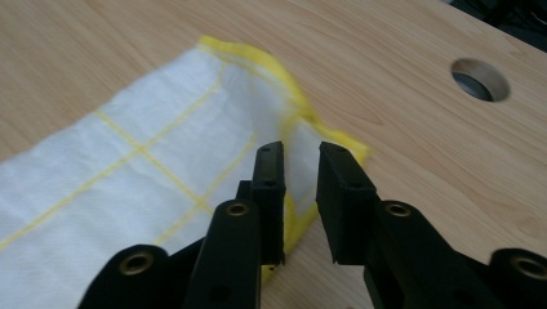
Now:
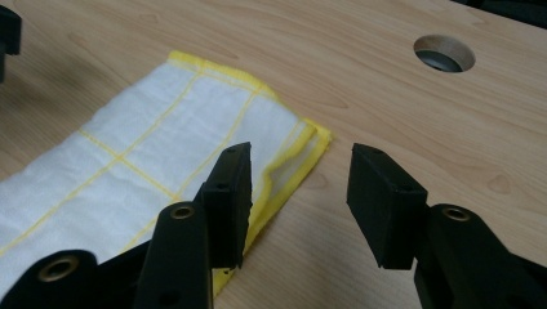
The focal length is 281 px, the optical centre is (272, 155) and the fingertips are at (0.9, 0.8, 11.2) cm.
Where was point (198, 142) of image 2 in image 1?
[225, 142]
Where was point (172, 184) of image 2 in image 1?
[196, 187]
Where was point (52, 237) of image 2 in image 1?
[62, 233]
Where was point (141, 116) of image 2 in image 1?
[166, 105]
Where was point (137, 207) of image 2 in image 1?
[158, 209]
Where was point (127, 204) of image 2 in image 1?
[147, 203]
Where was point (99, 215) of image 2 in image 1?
[116, 213]
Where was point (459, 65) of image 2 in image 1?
[491, 93]
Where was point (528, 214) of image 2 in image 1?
out of view
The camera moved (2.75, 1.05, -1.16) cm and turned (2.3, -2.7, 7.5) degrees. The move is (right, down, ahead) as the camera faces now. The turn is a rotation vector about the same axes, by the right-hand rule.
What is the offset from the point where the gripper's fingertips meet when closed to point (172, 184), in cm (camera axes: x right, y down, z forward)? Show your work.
In image 1: (196, 187)
Lens distortion: small
With the camera's turn undone = (196, 187) rotated by (-2.3, 2.7, -7.5) degrees = (215, 207)
Disparity in x = 215 - 172 = 43 px
Pixels from centre = 215 - 272 = -57 px
Depth = (focal length × move right - pixels from centre × move ahead) / disparity = (281 × 2.75 - (-57) × (-1.16)) / 43 = (772.75 - 66.12) / 43 = 706.63 / 43 = 16.4 cm
Right of the camera = (x - centre x) × depth / focal length = (172 - 272) × 16.4 / 281 = -5.8 cm
Down from the camera = (y - centre y) × depth / focal length = (184 - 155) × 16.4 / 281 = 1.7 cm
From the fingertips = (right, down, depth) - fingertips = (-5.8, 1.7, 16.4) - (0.9, 0.8, 11.2) = (-6.7, 0.9, 5.2) cm
Would closing now pinch that exact spot? no
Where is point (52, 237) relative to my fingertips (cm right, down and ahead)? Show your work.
In image 1: (62, 233)
Lens distortion: small
With the camera's turn undone = (62, 233) rotated by (-2.3, 2.7, -7.5) degrees = (92, 268)
Disparity in x = 92 - 52 = 40 px
Pixels from centre = 92 - 272 = -180 px
Depth = (focal length × move right - pixels from centre × move ahead) / disparity = (281 × 2.75 - (-180) × (-1.16)) / 40 = (772.75 - 208.8) / 40 = 563.95 / 40 = 14.1 cm
Right of the camera ≈ -11.2 cm
Down from the camera ≈ 4.2 cm
From the fingertips = (right, down, depth) - fingertips = (-11.2, 4.2, 14.1) - (0.9, 0.8, 11.2) = (-12.1, 3.4, 2.9) cm
Would closing now pinch that exact spot? no
